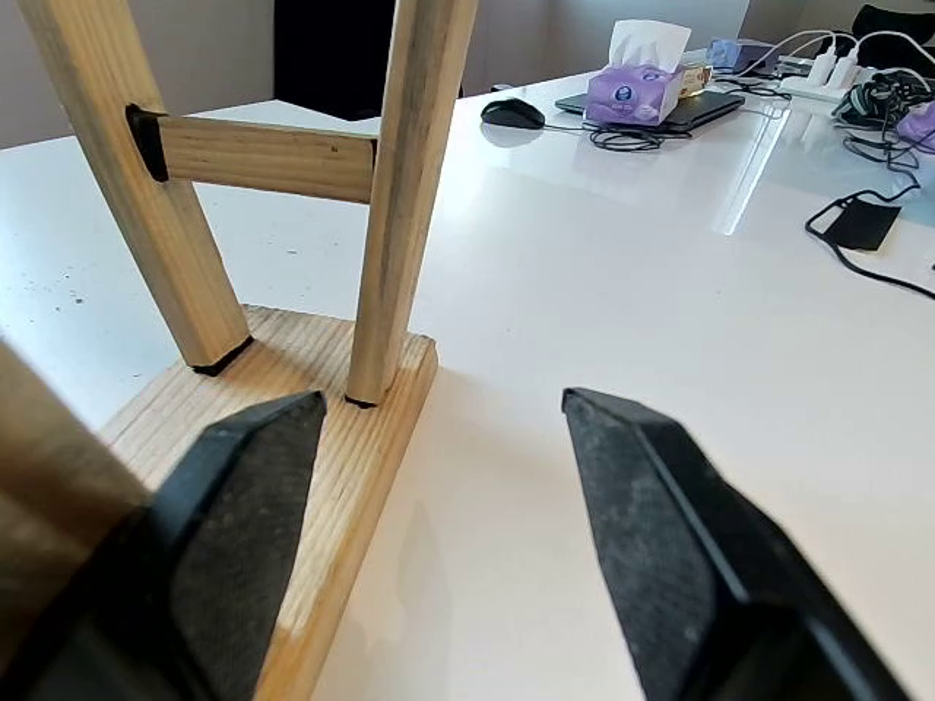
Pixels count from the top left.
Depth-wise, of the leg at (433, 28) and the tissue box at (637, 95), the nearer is the leg.
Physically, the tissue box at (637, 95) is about 13.7 cm in length.
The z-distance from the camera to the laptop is 73.1 cm.
